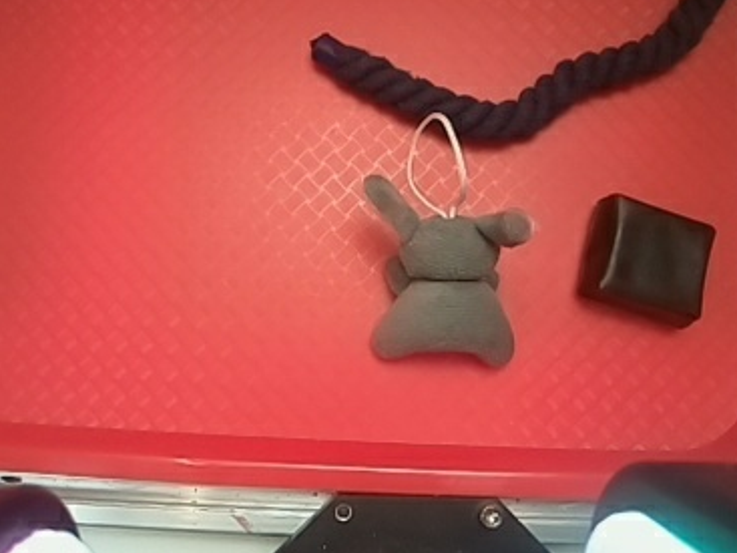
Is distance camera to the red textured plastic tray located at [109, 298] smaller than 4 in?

no

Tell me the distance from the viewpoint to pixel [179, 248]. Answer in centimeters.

27.3 cm

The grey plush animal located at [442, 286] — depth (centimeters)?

24.9 cm

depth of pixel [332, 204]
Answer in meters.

0.279 m

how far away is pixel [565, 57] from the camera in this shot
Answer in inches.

11.5 in

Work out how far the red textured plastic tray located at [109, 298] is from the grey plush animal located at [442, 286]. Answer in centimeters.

13.7 cm

